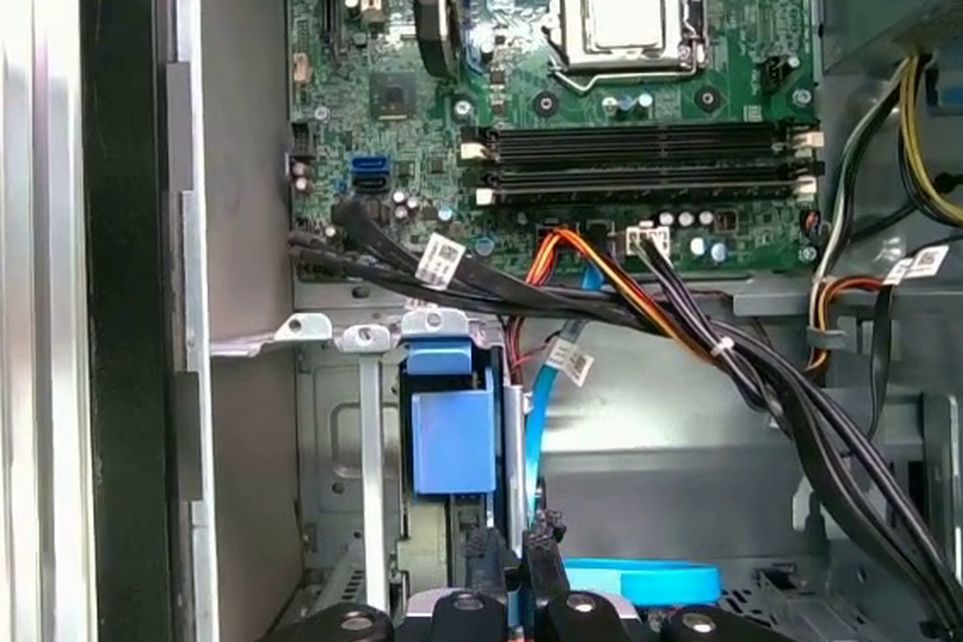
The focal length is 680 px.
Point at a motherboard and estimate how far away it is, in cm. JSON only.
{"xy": [529, 55], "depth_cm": 31.3}
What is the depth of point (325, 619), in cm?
10.6
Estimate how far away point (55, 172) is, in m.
0.339
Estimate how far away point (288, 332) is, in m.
0.173
